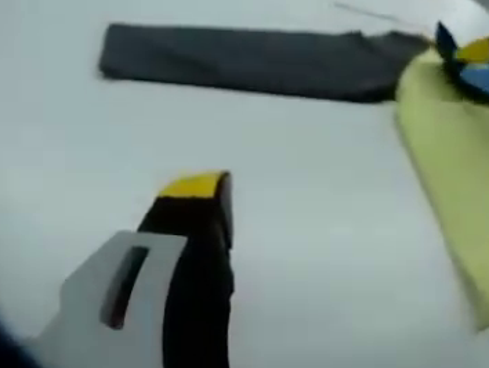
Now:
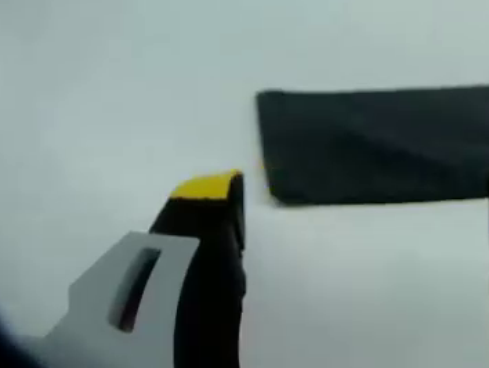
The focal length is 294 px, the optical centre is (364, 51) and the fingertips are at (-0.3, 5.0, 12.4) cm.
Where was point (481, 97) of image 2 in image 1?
[278, 39]
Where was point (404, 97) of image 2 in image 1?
[212, 33]
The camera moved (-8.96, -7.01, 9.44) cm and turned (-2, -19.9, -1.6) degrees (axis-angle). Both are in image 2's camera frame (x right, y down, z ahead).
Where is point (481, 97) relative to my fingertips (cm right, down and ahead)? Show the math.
In image 1: (278, 39)
Lens distortion: too large to triangulate
Depth by eye ≈ 25.2 cm
Right of the camera ≈ 10.7 cm
Down from the camera ≈ 4.2 cm
From the fingertips = (right, down, depth) - fingertips = (10.7, 4.2, 25.2) - (-0.3, 5.0, 12.4) = (11.0, -0.8, 12.8) cm
Between the fingers? no
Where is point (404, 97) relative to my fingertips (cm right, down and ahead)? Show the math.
In image 1: (212, 33)
Lens distortion: too large to triangulate
Depth by eye ≈ 23.1 cm
Right of the camera = (x - centre x) · depth / focal length = (404 - 364) · 23.1 / 294 = 3.1 cm
Down from the camera = (y - centre y) · depth / focal length = (97 - 51) · 23.1 / 294 = 3.6 cm
From the fingertips = (right, down, depth) - fingertips = (3.1, 3.6, 23.1) - (-0.3, 5.0, 12.4) = (3.4, -1.4, 10.7) cm
Between the fingers? no
